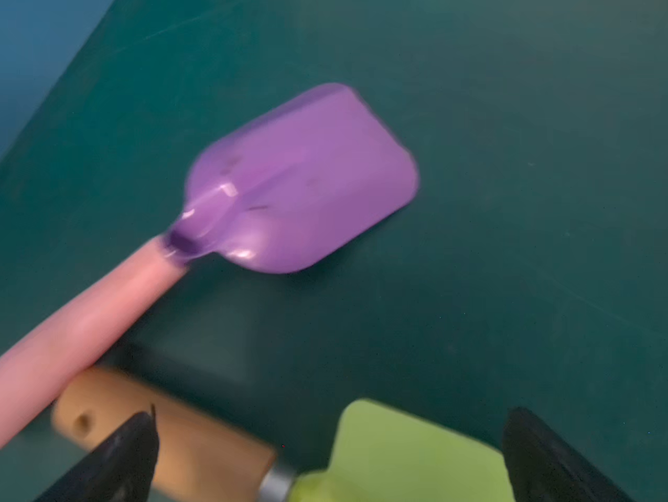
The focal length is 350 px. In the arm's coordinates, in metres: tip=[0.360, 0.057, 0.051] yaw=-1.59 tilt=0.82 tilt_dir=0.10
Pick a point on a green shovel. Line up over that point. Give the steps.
Green shovel: pixel (404, 450)
Where the gripper would land: (336, 412)
Gap right in the image ≈ 0.023 m
Gap up in the image ≈ -0.010 m
Image right, in the arm's axes = (cos(yaw), sin(yaw)) = (cos(-1.59), sin(-1.59)) = (-0.019, -1.000)
Image up, in the arm's axes = (-sin(yaw), cos(yaw)) = (1.000, -0.019)
Move = gap right × image right + gap up × image up = 0.023 × (-0.019, -1.000) + (-0.010) × (1.000, -0.019) = (-0.010, -0.023) m
Target = tip + move = (0.360, 0.057) + (-0.010, -0.023) = (0.350, 0.034) m
Distance to move = √((-0.010)² + (-0.023)²) = 0.025 m
Lined up before moving (within 0.02 m)? 0.025 ≥ 0.02, so no
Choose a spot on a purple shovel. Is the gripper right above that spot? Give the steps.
Purple shovel: pixel (299, 182)
Where the gripper would land: (336, 412)
Gap right in the image ≈ -0.013 m
Gap up in the image ≈ 0.079 m
Image right, in the arm's axes = (cos(yaw), sin(yaw)) = (cos(-1.59), sin(-1.59)) = (-0.019, -1.000)
Image up, in the arm's axes = (-sin(yaw), cos(yaw)) = (1.000, -0.019)
Move = gap right × image right + gap up × image up = -0.013 × (-0.019, -1.000) + 0.079 × (1.000, -0.019) = (0.079, 0.011) m
Target = tip + move = (0.360, 0.057) + (0.079, 0.011) = (0.439, 0.068) m
Distance to move = √(0.079² + 0.011²) = 0.080 m
Lined up (within 0.02 m)? 0.080 ≥ 0.02, so no
